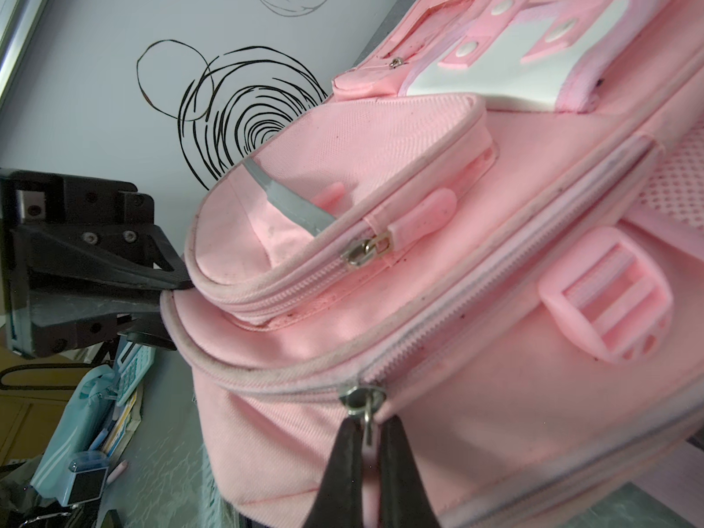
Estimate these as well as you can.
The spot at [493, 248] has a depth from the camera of 9 cm.
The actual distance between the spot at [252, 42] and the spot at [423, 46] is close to 45 cm.
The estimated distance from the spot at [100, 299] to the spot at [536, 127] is 22 cm.
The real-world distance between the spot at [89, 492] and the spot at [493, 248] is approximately 87 cm.
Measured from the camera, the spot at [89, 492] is 61 cm away.
